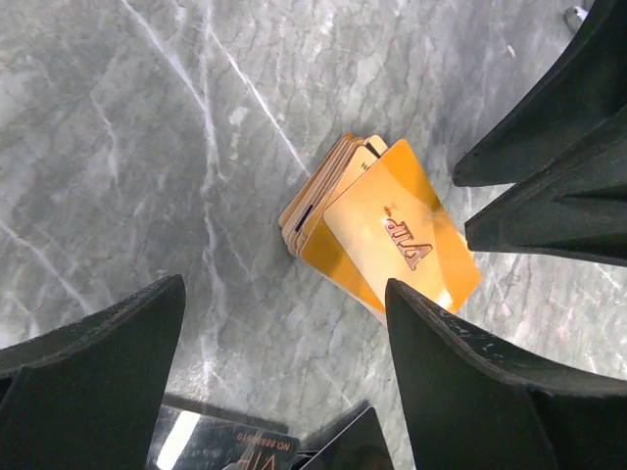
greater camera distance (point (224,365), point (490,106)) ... point (490,106)
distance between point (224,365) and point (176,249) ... 51 mm
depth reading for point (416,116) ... 211 mm
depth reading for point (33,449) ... 66 mm
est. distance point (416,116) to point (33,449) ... 198 mm
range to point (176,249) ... 155 mm
